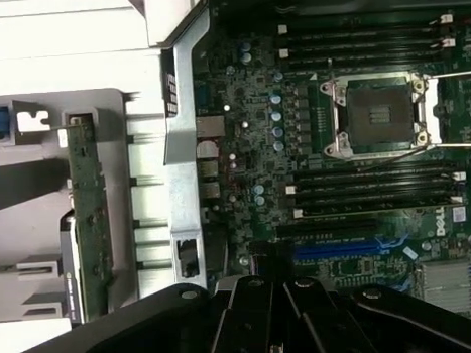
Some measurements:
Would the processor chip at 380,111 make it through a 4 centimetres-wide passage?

no

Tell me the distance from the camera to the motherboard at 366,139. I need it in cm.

about 35 centimetres

